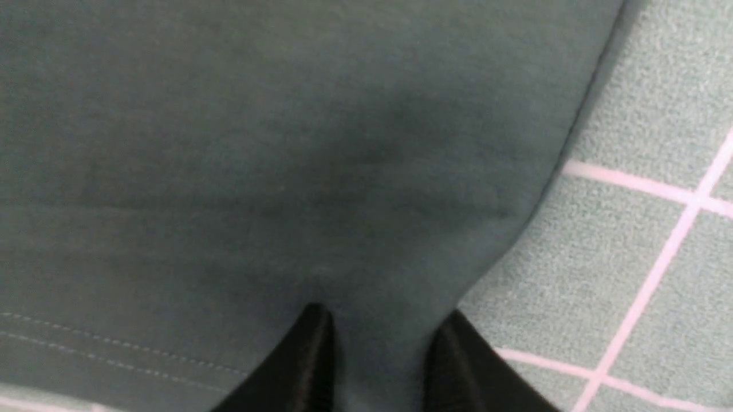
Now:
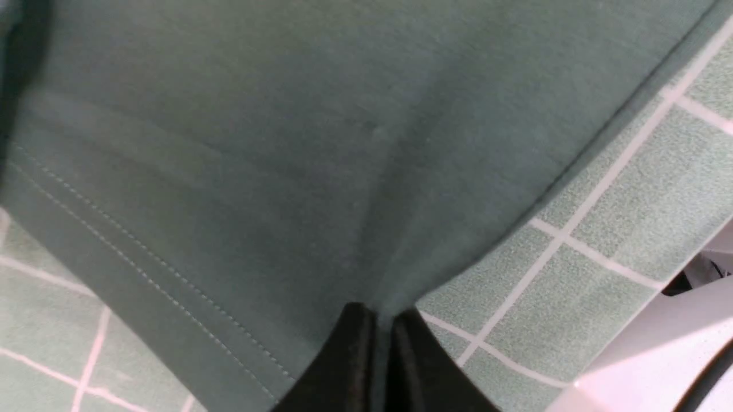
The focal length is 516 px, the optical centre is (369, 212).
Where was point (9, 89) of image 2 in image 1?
out of view
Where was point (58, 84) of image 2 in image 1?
out of view
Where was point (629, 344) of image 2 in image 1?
out of view
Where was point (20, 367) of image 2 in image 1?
out of view
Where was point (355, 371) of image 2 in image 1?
on the gripper
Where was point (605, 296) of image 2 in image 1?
out of view
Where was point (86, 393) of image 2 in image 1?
out of view
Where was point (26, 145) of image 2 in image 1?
out of view
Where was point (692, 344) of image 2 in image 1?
out of view
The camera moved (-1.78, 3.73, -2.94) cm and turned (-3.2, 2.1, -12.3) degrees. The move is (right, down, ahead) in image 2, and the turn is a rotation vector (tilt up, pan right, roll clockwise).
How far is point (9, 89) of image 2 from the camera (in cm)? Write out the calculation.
Match in image 1: out of view, so can't triangulate
Depth by eye: about 15.6 cm
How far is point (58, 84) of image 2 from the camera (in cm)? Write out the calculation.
Match in image 1: out of view, so can't triangulate
Depth by eye: about 15.5 cm
